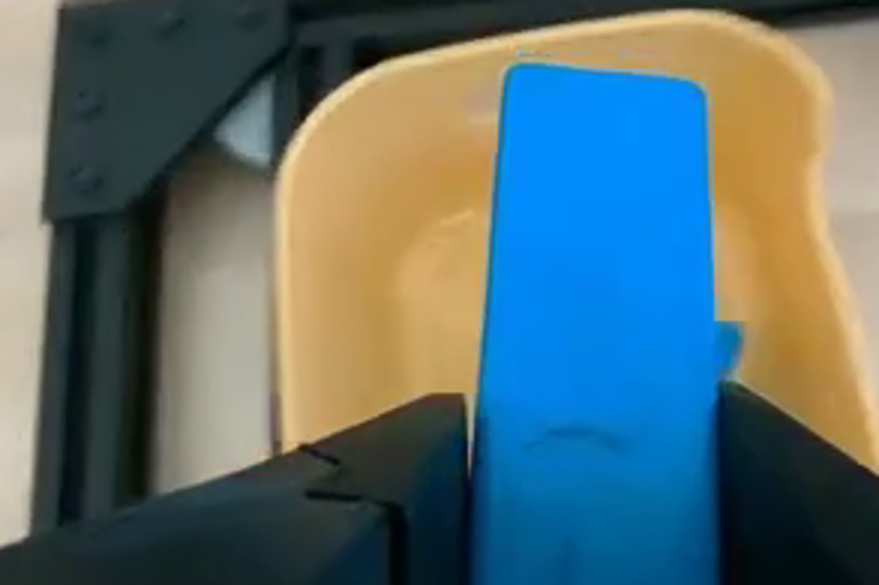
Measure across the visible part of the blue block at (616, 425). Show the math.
Real span ≈ 2.4 cm
Endpoints: (477, 415), (713, 432)
Span in the image = √((713 - 477)² + (432 - 415)²) = 237 px
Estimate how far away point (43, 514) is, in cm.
21.4
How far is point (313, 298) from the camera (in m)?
0.193
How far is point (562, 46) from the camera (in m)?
0.194
